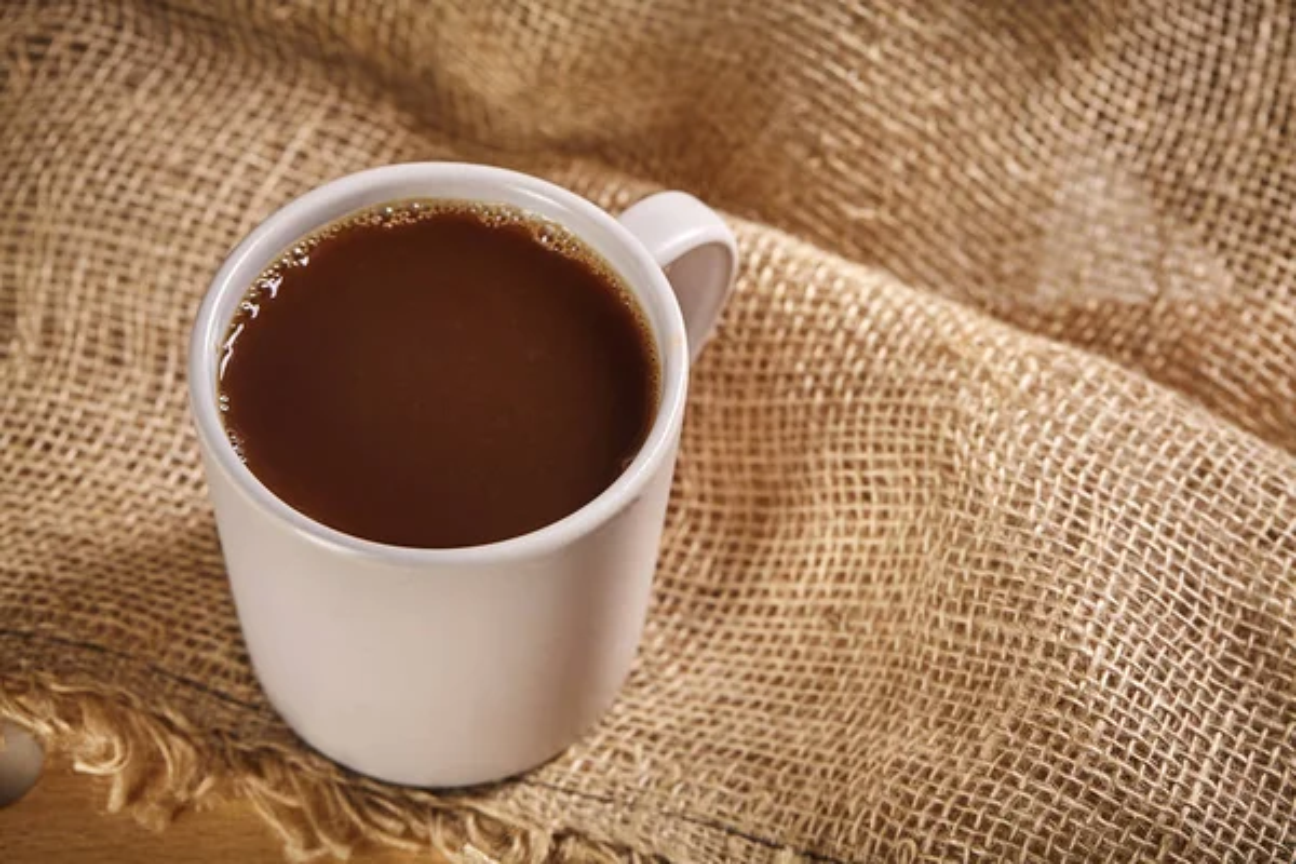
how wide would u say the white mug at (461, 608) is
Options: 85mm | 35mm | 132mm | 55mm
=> 85mm
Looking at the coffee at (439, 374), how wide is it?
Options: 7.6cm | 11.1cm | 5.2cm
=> 7.6cm
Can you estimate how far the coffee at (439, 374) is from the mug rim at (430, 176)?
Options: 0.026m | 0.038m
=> 0.038m
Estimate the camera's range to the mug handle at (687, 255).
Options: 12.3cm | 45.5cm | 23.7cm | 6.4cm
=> 45.5cm
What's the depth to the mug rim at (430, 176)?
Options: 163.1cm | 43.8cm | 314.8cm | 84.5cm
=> 43.8cm
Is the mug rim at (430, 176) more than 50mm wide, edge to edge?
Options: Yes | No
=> Yes
